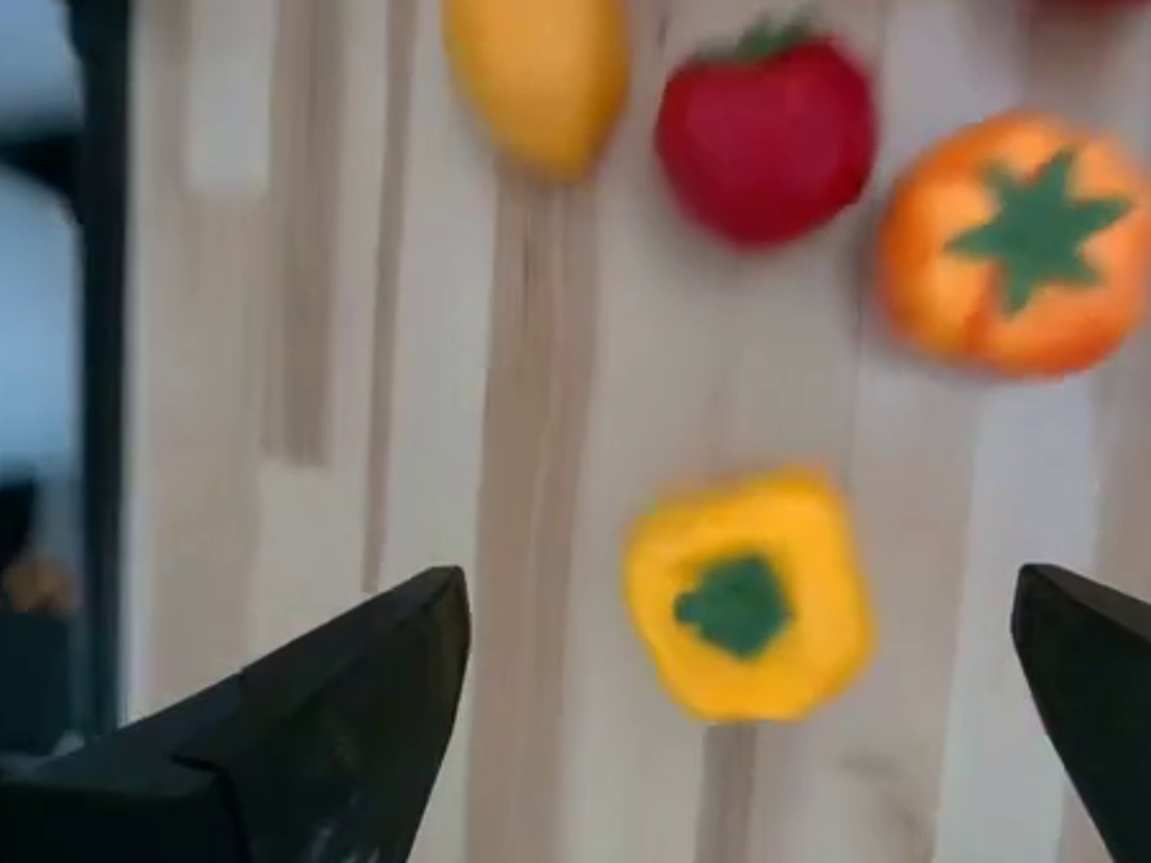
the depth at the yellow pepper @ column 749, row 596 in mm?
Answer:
About 223 mm
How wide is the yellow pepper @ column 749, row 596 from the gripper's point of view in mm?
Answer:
About 61 mm
